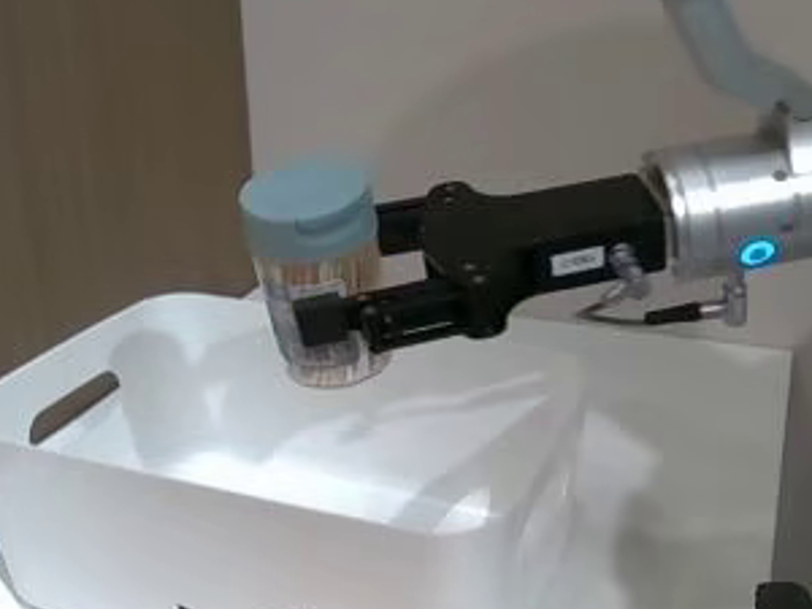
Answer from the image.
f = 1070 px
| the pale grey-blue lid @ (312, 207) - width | 2.0 inches. |
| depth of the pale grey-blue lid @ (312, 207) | 15.7 inches. |
